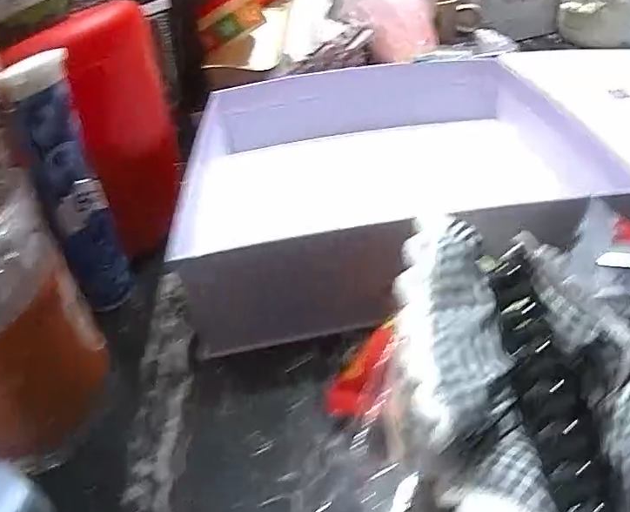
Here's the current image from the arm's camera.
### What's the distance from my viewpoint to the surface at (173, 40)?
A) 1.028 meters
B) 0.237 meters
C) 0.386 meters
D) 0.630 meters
C)

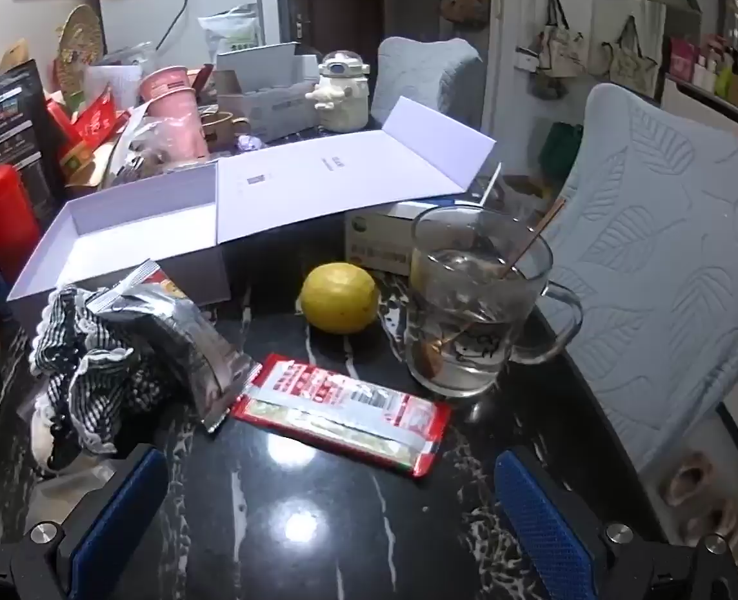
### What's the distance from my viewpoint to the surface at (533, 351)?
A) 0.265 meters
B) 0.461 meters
A)

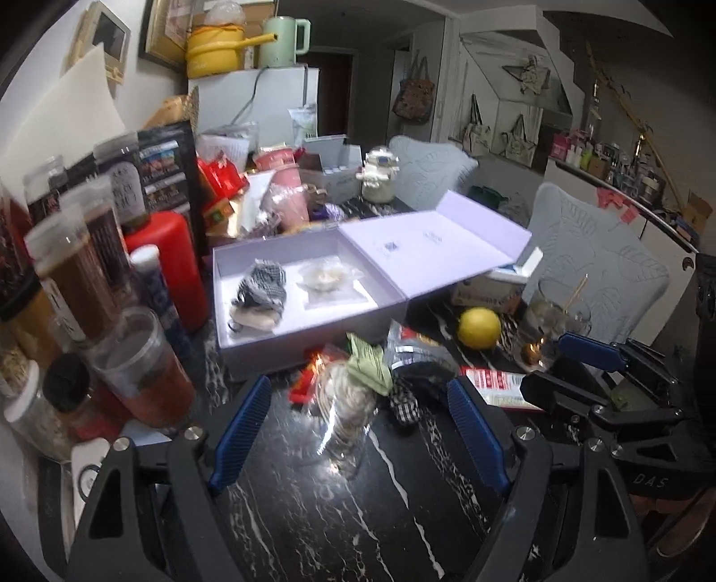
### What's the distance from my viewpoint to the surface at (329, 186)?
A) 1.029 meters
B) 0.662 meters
B)

